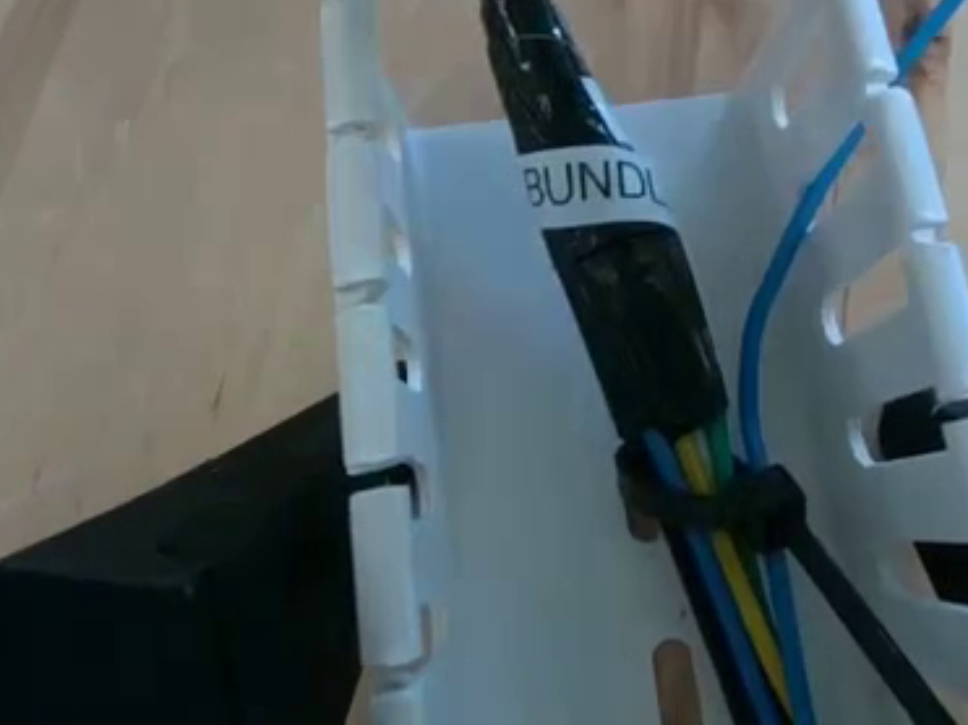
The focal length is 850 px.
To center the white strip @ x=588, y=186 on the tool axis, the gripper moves 0.9 centimetres to the left and 3.3 centimetres up.
